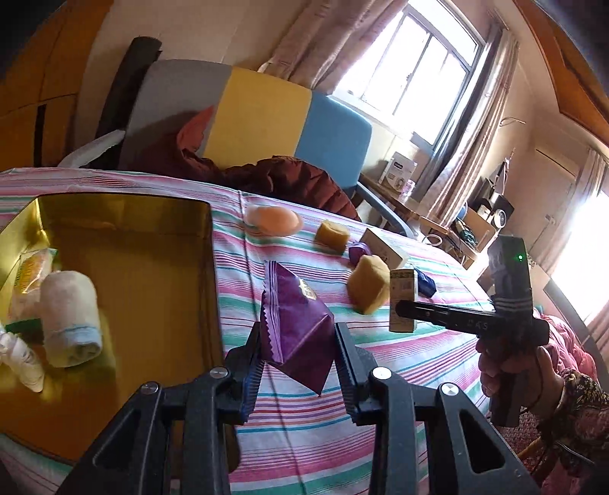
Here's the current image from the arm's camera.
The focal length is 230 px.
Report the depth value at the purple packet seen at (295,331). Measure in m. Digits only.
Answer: 0.100
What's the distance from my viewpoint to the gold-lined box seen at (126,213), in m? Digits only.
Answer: 0.231
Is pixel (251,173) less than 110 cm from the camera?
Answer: Yes.
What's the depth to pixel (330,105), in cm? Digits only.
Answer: 90.1
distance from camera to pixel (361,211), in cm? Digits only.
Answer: 167.5
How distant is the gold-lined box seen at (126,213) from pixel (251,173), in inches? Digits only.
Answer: 20.7
